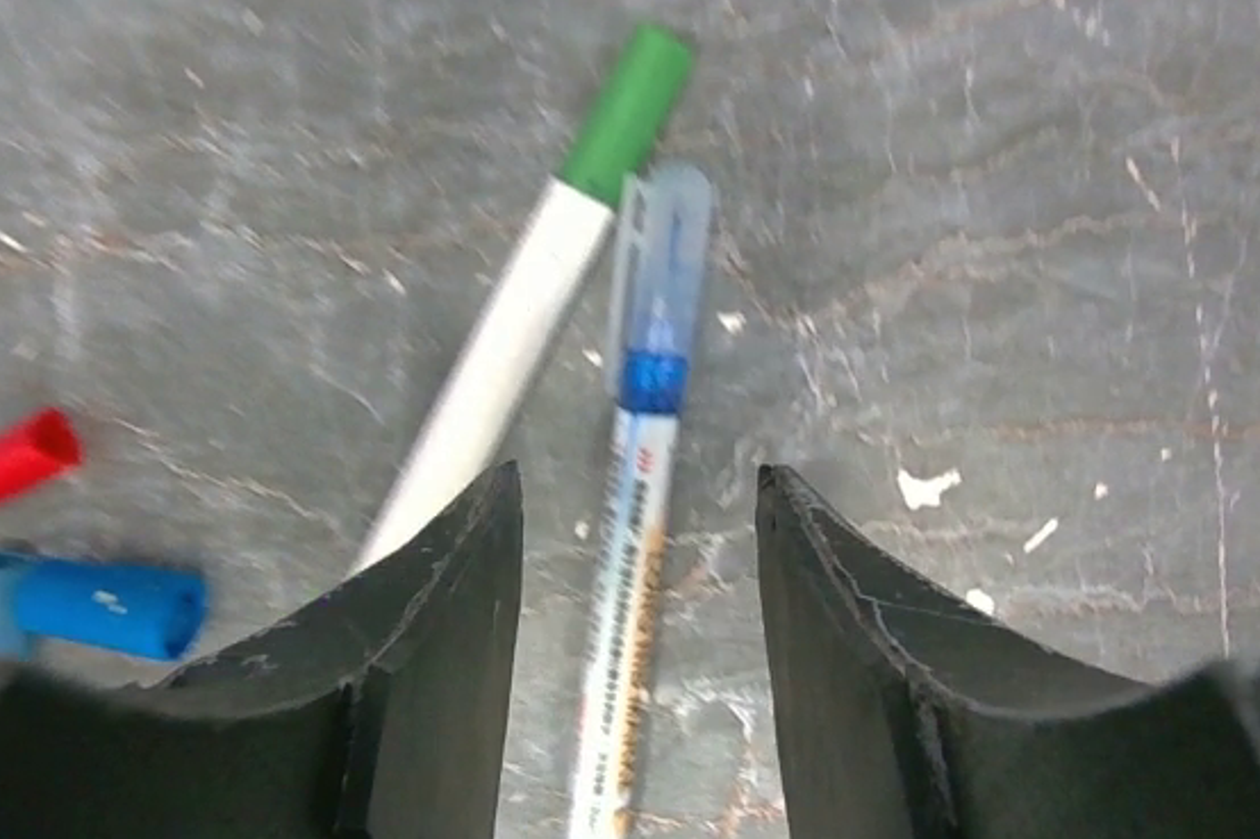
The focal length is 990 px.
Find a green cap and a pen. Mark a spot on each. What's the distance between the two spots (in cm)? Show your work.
Green cap: pixel (610, 148), depth ≈ 16.9 cm
Pen: pixel (524, 314), depth ≈ 17.5 cm
Gap in the image plane ≈ 3.2 cm
Depth gap = 17.5 − 16.9 = 0.6 cm
Straight-line distance = √(gap in the image plane² + depth gap²) = √(3.2² + 0.6²) = 3.3 cm
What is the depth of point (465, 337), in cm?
18.6
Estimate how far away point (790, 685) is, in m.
0.11
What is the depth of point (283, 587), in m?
0.20
